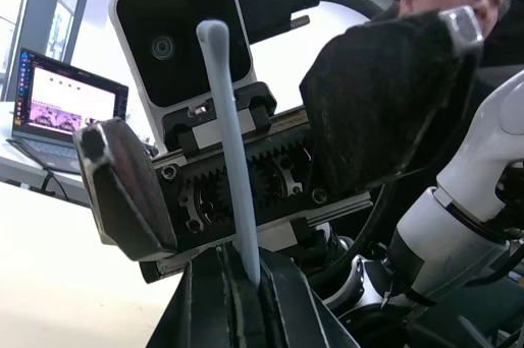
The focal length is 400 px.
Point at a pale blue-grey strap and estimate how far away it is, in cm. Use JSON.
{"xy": [226, 141], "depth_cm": 7.3}
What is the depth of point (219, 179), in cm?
13.2
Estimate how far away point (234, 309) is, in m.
0.067
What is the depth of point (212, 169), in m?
0.132
